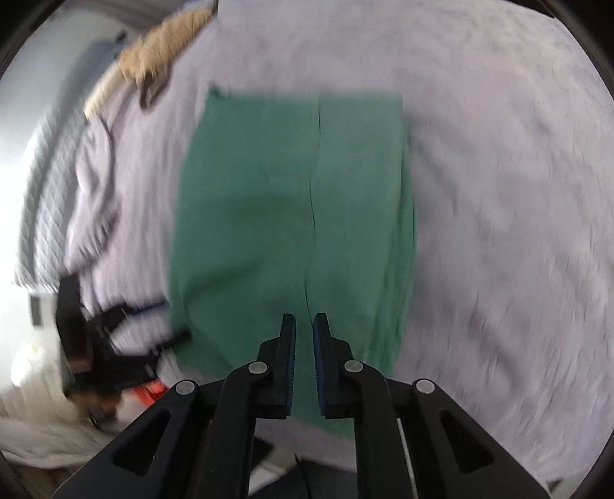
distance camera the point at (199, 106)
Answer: 326 millimetres
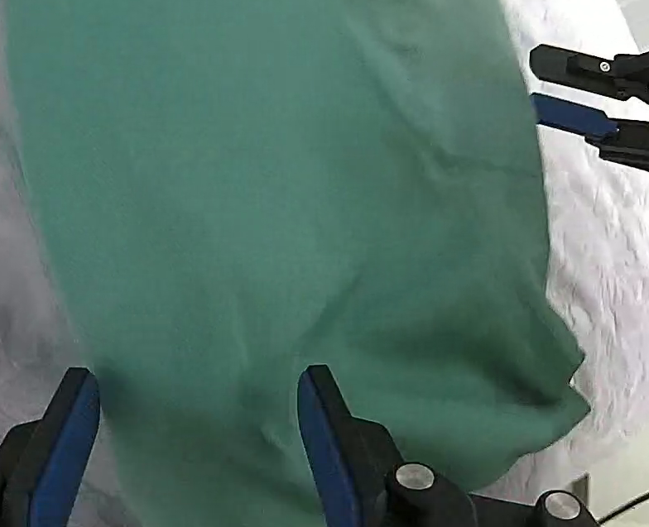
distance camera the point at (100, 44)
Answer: 159 millimetres
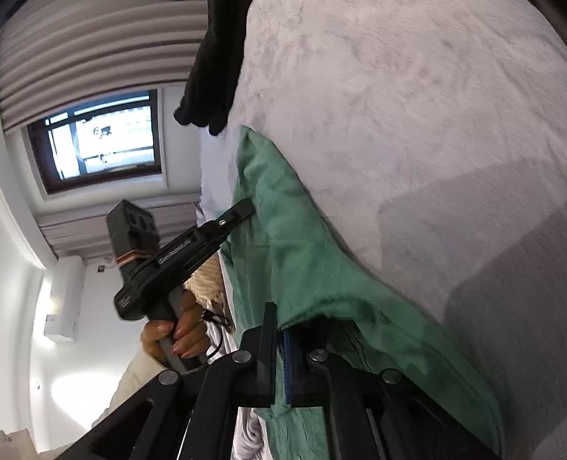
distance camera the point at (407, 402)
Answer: 52 millimetres
